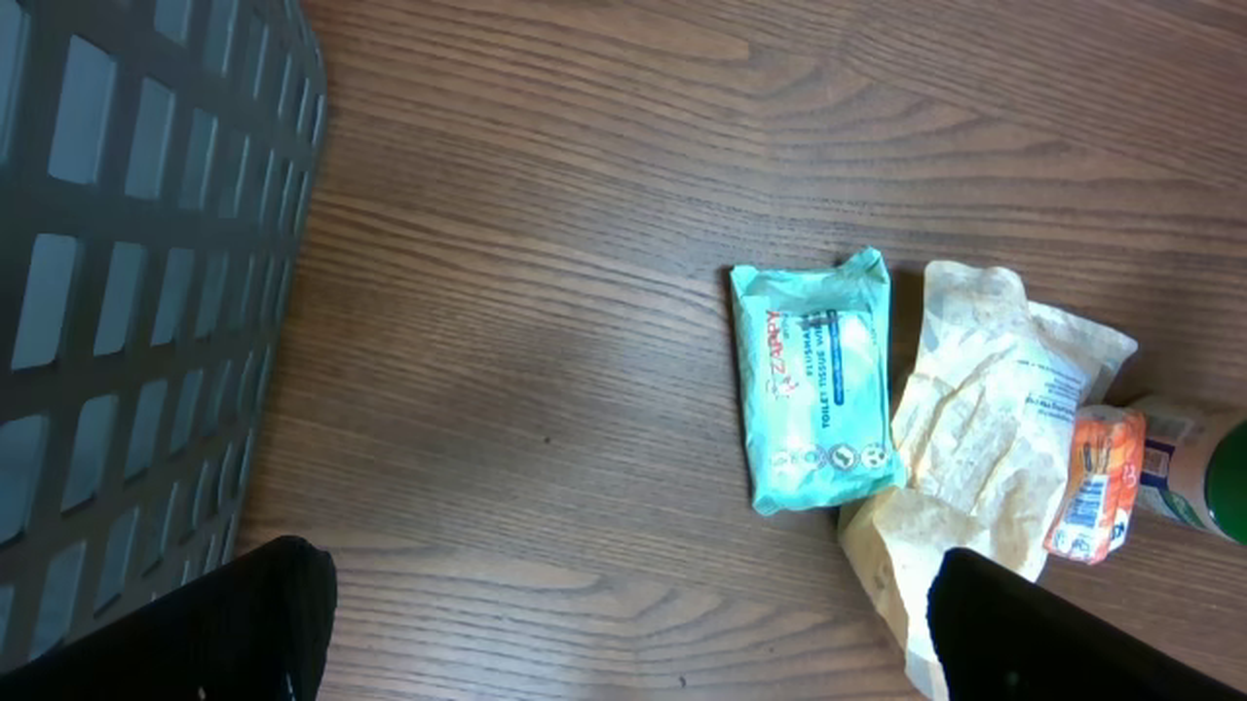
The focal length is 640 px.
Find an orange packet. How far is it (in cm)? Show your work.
Position in the image: (1111, 429)
Edges: (1080, 559), (1118, 410)
Apparent size = sqrt((1118 - 1080)**2 + (559 - 410)**2) = 154 px
True size ~ 7.8 cm
Distance from the camera = focal length * true size / apparent size = 640 * 7.8 / 154 = 32.4 cm
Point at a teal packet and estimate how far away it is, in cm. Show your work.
Position in the image: (811, 314)
Edges: (809, 270), (829, 505)
Apparent size = sqrt((829 - 809)**2 + (505 - 270)**2) = 236 px
True size ~ 11.9 cm
Distance from the camera = focal length * true size / apparent size = 640 * 11.9 / 236 = 32.3 cm
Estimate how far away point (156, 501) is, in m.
0.200
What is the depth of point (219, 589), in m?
0.075
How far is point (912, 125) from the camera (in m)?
0.330
